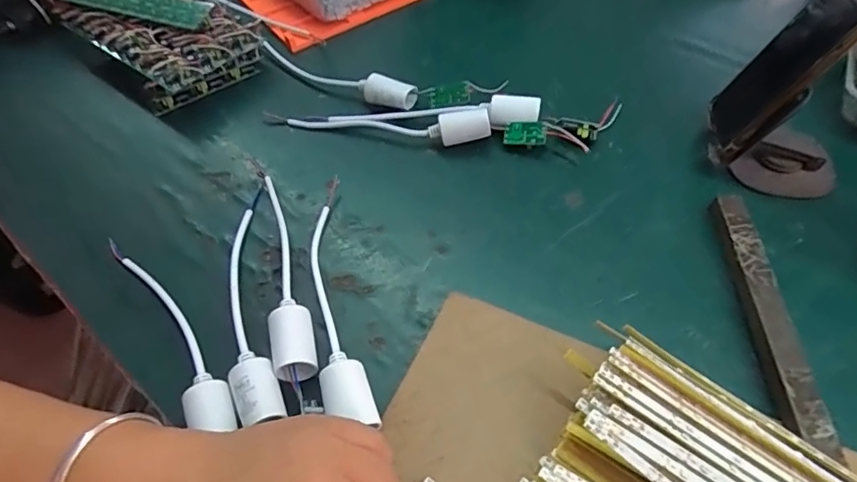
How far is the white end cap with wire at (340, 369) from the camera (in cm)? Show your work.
Endpoints: (331, 181), (375, 428)
True size ≈ 17.6 cm
Size in the image = √((375 - 331)² + (428 - 181)²) = 251 px
Focal length ≈ 530 px
Depth = focal length · true size / size in the image = 530 · 17.6 / 251 = 37.2 cm
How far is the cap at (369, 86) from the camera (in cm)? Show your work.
Endpoints: (269, 53), (418, 97)
True size ≈ 15.3 cm
Size in the image = √((418 - 269)² + (97 - 53)²) = 155 px
Depth = focal length · true size / size in the image = 530 · 15.3 / 155 = 52.3 cm
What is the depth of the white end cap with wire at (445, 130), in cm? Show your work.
Endpoints: (268, 123), (489, 117)
True size ≈ 19.4 cm
Size in the image = √((489 - 268)² + (123 - 117)²) = 221 px
Depth = focal length · true size / size in the image = 530 · 19.4 / 221 = 46.5 cm
